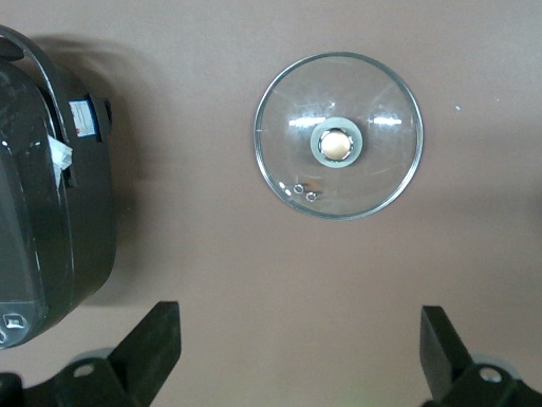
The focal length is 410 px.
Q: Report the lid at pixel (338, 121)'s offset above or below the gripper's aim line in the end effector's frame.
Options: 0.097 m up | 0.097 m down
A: 0.097 m up
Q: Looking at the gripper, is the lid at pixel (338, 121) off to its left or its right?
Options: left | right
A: right
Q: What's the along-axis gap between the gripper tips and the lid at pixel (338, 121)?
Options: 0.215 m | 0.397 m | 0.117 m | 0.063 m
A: 0.397 m
